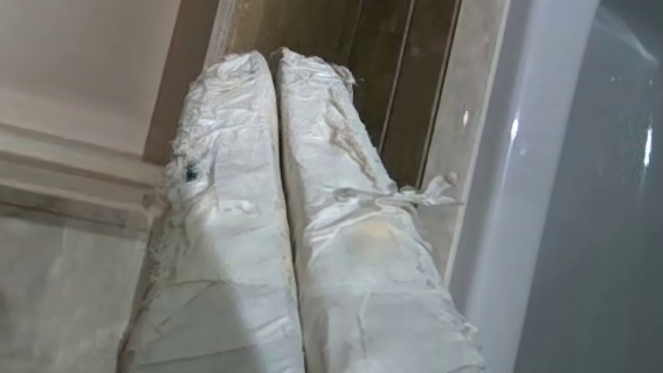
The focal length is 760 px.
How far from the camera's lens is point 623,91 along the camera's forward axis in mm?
1164

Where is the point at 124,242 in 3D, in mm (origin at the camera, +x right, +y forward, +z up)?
(-294, 1035, -80)

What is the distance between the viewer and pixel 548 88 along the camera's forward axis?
62.0 cm

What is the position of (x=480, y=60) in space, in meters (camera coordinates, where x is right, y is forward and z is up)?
(0.114, 0.609, 0.100)

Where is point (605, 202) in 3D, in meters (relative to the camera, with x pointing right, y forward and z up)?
(0.389, 1.171, -0.021)

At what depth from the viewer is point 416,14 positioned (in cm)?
64.2

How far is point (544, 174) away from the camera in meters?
0.62

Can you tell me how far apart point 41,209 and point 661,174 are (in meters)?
0.90

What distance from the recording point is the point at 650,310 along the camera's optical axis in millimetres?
1191

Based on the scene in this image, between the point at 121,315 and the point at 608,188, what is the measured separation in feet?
2.40

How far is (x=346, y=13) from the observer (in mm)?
732

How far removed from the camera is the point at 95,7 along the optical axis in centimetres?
73.5

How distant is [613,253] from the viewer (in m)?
1.19

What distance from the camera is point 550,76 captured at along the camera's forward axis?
62.1 centimetres
